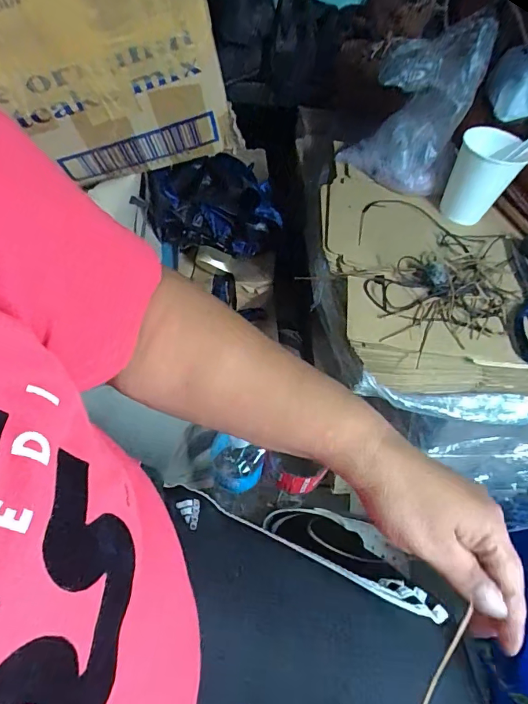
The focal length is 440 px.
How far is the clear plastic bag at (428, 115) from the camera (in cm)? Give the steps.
Edge pixels: (480, 12), (395, 192)
Actual size ≈ 23.1 cm
Size in the image = √((480 - 395)² + (192 - 12)²) = 199 px
Depth = focal length × actual size / size in the image = 440 × 23.1 / 199 = 51.1 cm
